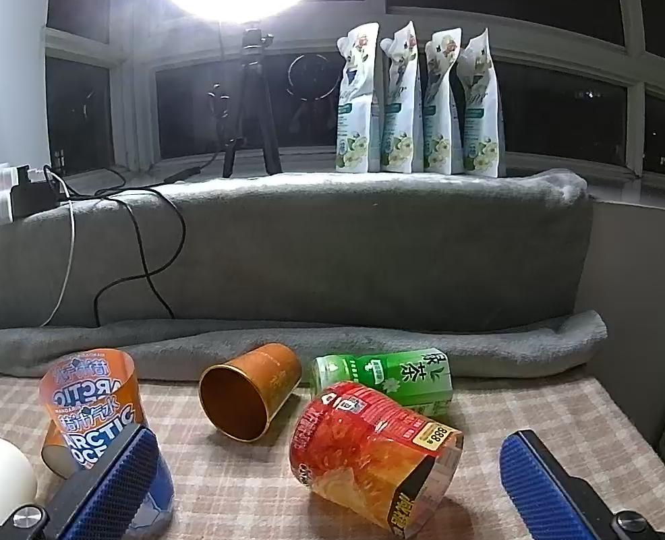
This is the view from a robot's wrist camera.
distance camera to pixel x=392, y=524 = 8.4 inches
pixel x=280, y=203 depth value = 16.6 inches
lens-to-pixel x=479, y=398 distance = 15.0 inches
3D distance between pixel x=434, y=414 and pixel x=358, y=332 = 4.6 inches
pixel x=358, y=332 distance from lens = 16.6 inches
